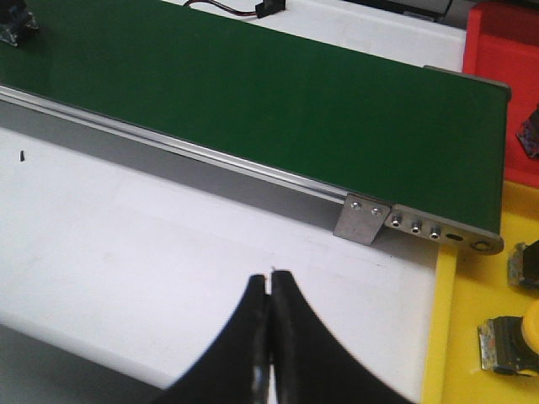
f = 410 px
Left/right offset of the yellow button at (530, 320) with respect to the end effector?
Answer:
15.9 cm right
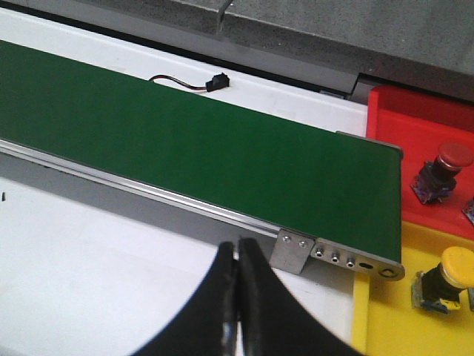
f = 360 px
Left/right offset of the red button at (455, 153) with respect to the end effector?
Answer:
24.1 cm right
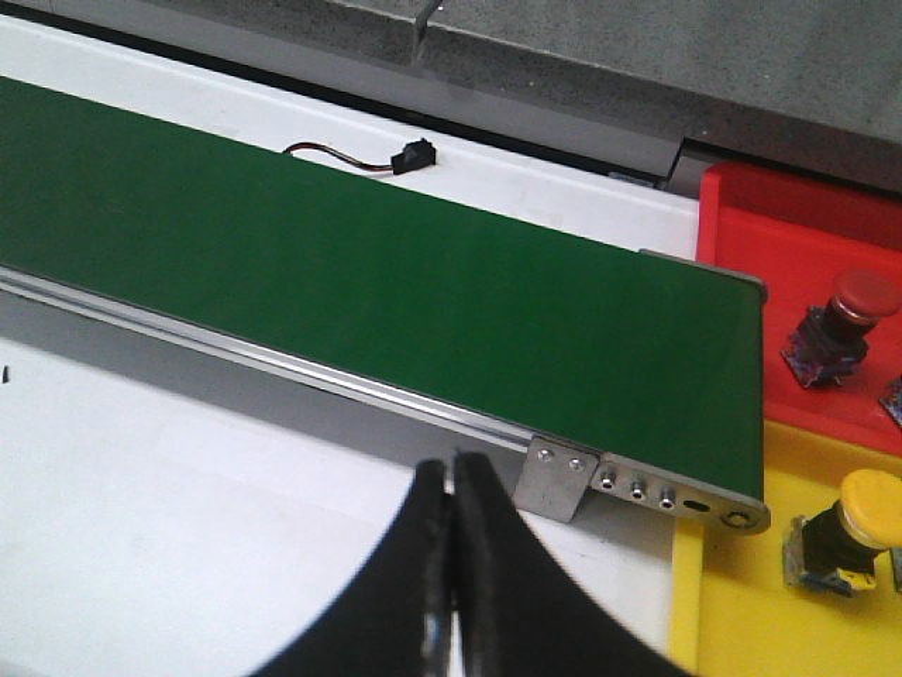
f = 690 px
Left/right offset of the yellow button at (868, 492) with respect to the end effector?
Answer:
19.0 cm right
